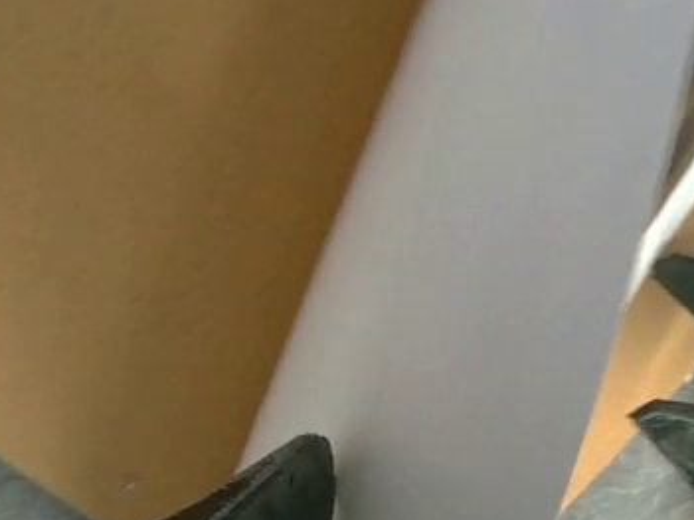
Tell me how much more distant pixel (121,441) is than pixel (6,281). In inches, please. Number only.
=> 1.2
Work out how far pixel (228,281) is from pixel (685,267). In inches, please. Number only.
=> 7.6
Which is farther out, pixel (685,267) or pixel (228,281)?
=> pixel (685,267)
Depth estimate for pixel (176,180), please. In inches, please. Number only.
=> 8.3
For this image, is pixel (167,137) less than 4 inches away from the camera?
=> no
